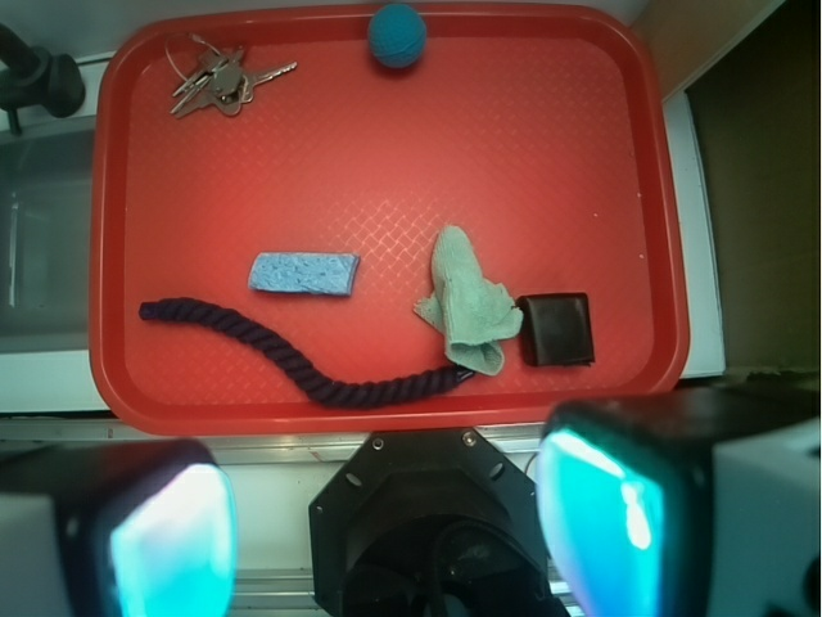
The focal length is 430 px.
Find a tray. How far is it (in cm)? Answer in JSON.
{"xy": [520, 135], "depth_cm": 32.0}
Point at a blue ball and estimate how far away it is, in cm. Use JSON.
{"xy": [398, 26], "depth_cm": 29.6}
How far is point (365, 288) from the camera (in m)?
0.309
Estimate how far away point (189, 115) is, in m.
0.316
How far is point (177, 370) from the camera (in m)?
0.302
